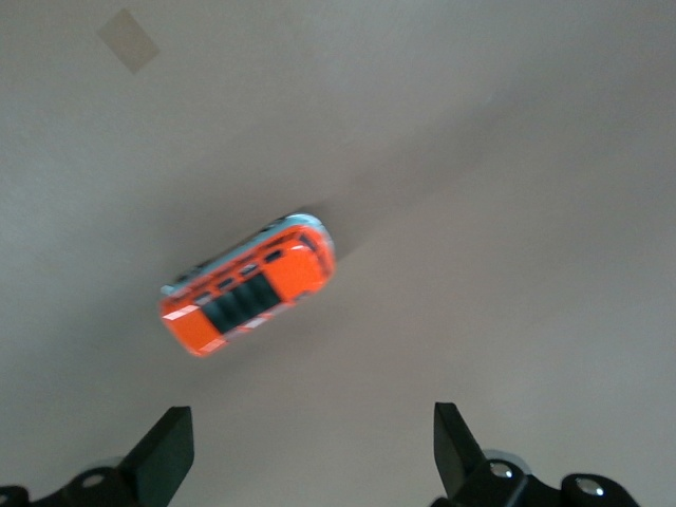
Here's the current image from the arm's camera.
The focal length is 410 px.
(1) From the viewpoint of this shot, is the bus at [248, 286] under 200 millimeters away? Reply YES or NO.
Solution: NO
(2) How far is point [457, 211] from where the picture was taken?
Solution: 316 millimeters
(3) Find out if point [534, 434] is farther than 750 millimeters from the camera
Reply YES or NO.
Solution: NO
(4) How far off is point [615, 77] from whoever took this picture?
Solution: 297 millimeters
